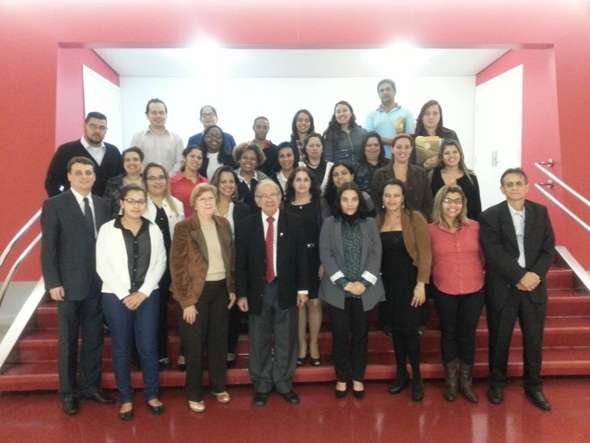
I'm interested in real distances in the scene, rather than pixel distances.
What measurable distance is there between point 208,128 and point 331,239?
72.5 inches

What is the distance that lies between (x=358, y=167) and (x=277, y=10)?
1.88 m

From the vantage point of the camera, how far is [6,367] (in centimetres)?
356

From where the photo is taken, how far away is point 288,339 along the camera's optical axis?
324 cm

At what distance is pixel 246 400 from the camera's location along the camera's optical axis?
3302 millimetres

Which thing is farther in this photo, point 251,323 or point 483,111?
point 483,111

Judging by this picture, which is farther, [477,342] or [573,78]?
[573,78]

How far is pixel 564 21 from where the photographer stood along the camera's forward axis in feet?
15.1

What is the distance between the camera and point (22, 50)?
4.34m

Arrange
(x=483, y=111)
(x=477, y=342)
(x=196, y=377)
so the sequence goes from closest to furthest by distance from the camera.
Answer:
1. (x=196, y=377)
2. (x=477, y=342)
3. (x=483, y=111)

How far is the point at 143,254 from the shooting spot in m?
2.99

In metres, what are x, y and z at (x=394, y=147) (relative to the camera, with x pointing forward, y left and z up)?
(3.63, -0.79, 0.59)

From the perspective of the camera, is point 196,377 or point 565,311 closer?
point 196,377

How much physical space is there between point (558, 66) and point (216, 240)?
395cm

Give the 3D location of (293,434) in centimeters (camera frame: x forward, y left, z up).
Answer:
(286, 1, -133)

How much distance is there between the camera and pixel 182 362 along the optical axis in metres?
3.52

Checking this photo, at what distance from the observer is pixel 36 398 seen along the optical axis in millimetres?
3397

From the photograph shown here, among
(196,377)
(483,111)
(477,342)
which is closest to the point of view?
(196,377)

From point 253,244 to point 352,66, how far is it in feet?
15.4

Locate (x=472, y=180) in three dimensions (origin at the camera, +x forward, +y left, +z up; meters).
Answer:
(3.71, -1.45, 0.33)

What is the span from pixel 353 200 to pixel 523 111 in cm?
358

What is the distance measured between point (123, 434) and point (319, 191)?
6.98 feet

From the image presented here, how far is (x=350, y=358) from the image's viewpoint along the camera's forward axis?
328 cm
